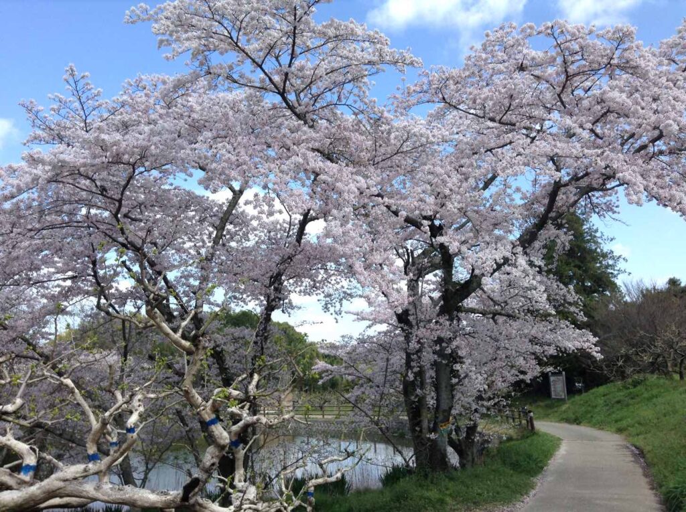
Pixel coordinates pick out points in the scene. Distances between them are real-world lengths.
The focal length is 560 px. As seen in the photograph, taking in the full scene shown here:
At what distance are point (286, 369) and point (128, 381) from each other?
3.82 m

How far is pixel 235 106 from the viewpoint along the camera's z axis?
9375 millimetres

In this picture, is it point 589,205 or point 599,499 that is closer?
point 599,499

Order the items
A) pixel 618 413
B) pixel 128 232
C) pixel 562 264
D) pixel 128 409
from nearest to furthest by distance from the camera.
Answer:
1. pixel 128 409
2. pixel 128 232
3. pixel 618 413
4. pixel 562 264

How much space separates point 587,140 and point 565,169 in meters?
0.70

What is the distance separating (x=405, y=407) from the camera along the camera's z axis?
36.5 feet

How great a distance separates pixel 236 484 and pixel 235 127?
6182 millimetres

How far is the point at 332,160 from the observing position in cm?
945

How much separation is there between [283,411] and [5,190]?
5.45 metres

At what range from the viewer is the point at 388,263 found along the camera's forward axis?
8.35 metres

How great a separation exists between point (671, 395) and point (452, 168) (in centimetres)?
1135

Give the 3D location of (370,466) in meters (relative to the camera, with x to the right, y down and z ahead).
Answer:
(0.66, 5.15, 13.62)

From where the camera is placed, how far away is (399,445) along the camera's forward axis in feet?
50.2

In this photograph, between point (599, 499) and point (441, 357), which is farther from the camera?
point (441, 357)

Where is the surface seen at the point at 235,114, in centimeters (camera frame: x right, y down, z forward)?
(-178, -235, 924)

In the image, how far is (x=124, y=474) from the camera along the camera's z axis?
9.01 m

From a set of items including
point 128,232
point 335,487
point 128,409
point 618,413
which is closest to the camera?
point 128,409

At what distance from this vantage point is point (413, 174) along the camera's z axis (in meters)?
9.98

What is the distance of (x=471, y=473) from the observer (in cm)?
1026

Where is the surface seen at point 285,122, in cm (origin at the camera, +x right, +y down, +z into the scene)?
(-95, -220, 920)

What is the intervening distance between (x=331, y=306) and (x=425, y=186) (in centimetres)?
313

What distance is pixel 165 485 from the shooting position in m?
13.5

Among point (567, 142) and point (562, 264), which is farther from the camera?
point (562, 264)
